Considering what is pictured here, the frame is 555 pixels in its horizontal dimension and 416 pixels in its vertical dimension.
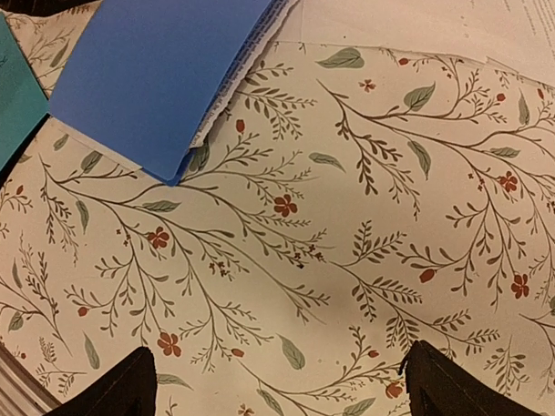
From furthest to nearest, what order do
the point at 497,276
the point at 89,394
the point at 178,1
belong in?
the point at 178,1
the point at 497,276
the point at 89,394

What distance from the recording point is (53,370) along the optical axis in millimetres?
194

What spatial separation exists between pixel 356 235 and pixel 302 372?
0.094 meters

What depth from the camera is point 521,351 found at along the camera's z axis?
0.163 meters

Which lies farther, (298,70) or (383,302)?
(298,70)

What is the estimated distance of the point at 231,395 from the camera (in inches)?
7.10

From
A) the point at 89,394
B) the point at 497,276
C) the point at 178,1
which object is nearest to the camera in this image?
the point at 89,394

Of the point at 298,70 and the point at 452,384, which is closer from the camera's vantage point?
the point at 452,384

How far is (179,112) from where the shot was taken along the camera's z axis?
193 millimetres

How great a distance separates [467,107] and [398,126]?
6.1 centimetres

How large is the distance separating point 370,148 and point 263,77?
0.293ft

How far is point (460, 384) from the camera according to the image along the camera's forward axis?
0.062 meters

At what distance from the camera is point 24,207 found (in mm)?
216

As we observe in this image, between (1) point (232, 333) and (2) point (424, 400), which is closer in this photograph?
(2) point (424, 400)

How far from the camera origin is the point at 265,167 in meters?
0.198

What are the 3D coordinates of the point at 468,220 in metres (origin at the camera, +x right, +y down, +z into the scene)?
(0.128, 0.009, 0.181)

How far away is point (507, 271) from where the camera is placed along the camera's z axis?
6.81 inches

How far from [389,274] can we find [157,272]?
0.151 metres

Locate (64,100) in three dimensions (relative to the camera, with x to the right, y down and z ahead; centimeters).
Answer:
(-18.1, -9.1, 21.0)

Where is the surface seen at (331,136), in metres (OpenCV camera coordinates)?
(0.035, -0.047, 0.197)

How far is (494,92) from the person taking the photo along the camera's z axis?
190 millimetres

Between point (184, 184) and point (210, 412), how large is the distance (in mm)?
160

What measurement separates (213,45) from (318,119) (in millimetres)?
89
